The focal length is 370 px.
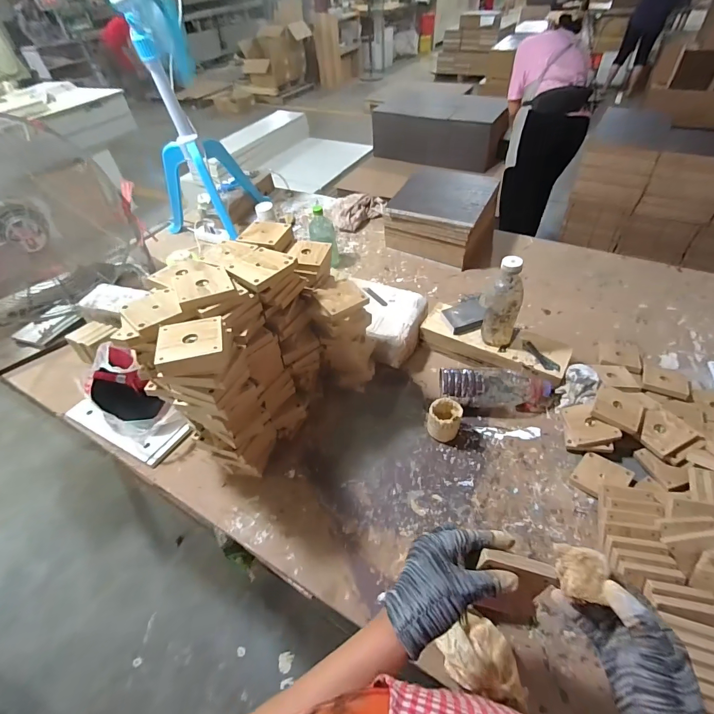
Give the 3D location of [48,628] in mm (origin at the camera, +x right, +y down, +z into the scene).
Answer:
(-1056, 929, 1280)

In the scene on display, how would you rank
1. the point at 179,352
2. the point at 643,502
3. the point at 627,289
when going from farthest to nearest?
the point at 627,289, the point at 643,502, the point at 179,352

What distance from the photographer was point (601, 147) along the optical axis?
1.789m

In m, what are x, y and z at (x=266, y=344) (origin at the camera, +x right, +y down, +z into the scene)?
(-0.152, -0.020, 0.628)

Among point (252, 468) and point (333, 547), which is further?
point (252, 468)

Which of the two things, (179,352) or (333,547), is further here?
(333,547)

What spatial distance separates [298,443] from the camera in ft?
2.624

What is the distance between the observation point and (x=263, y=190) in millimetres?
1615

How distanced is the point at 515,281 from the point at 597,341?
374mm

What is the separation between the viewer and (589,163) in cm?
180.0

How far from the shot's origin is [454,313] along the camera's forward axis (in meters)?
0.925

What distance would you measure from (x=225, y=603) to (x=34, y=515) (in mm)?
970

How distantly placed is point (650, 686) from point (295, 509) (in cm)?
53.1

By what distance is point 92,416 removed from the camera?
0.846 meters

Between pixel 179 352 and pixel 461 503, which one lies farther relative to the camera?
pixel 461 503

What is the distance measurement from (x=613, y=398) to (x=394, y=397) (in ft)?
1.495

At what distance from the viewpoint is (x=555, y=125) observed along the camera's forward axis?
1.825m

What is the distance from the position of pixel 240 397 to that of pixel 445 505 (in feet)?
1.391

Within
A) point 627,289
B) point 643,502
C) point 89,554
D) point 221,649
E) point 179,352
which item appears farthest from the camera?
point 89,554

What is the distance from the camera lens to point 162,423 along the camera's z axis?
2.492 ft

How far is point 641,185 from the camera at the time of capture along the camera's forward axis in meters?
1.715

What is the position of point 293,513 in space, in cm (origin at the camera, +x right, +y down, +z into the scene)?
(-11.8, 29.1, 69.3)

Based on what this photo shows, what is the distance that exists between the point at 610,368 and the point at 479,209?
0.565 meters
